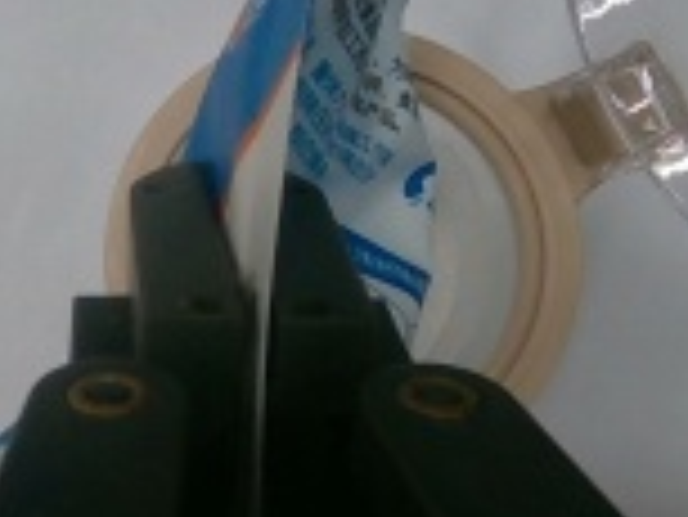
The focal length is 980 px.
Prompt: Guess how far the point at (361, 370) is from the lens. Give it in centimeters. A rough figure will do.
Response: roughly 9 centimeters

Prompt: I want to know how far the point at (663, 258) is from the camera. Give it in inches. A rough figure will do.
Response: roughly 11 inches

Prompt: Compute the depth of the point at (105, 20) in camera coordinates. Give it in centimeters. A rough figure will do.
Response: roughly 25 centimeters

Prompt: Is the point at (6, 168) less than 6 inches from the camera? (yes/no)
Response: no

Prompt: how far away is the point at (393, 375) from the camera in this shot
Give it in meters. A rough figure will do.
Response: roughly 0.08 meters

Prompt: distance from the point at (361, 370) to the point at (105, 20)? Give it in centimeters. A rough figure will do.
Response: roughly 19 centimeters

